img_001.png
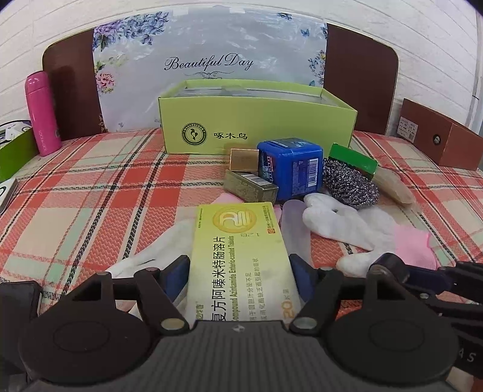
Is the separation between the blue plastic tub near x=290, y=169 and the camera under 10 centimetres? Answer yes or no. No.
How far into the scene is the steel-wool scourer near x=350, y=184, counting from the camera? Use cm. 21.7
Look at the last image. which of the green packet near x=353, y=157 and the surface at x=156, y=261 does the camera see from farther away green packet near x=353, y=157
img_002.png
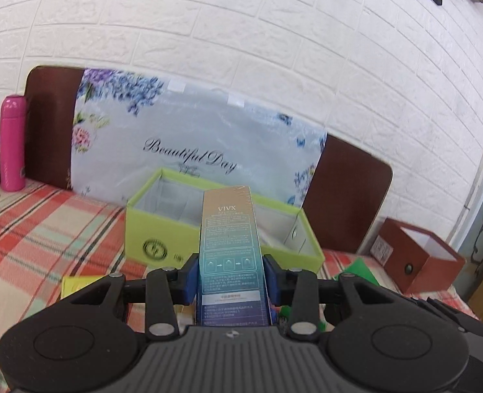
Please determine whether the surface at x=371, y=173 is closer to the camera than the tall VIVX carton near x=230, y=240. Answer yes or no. No.
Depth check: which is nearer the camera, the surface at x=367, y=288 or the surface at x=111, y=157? surface at x=367, y=288
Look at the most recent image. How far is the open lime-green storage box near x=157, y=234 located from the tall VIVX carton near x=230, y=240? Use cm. 18.2
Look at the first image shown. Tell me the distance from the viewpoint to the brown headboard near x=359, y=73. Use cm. 38.9
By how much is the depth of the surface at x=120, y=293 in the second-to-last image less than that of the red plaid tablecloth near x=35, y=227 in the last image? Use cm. 19.6
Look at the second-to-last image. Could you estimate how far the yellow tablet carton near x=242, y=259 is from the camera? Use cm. 13.6
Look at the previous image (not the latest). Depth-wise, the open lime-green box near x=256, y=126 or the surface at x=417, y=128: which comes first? open lime-green box near x=256, y=126
